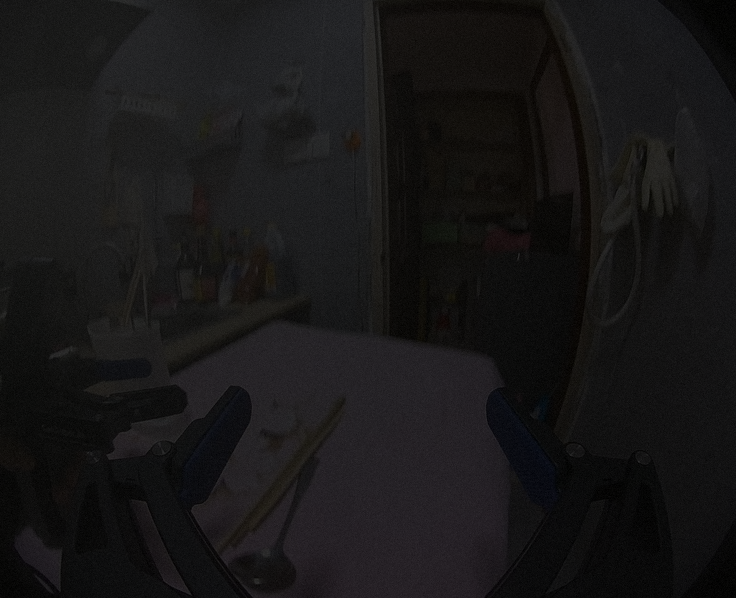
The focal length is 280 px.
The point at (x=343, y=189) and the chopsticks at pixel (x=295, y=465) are 0.791 m apart.
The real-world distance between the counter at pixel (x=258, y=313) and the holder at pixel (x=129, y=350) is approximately 0.536 m.
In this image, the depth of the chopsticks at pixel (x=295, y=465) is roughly 0.237 m.
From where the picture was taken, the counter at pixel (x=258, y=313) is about 0.756 m away.
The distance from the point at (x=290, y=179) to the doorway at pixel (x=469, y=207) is 1.461 m.
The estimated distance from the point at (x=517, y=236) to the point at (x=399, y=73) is 1.308 m.
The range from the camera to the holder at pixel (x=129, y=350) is 0.223 m.
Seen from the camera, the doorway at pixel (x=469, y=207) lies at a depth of 1.878 m.
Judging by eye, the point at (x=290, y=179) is 0.872 m from the camera.
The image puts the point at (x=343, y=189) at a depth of 0.832 m.
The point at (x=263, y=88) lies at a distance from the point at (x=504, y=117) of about 1.756 m.
